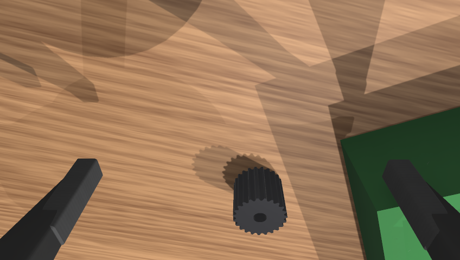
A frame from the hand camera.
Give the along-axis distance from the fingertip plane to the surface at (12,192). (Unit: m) 0.030
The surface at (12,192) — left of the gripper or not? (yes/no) yes
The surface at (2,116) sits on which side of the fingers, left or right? left
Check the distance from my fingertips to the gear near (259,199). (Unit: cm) 3.0
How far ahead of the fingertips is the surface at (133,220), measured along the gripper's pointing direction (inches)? 1.2
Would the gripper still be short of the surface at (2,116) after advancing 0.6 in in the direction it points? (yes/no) yes
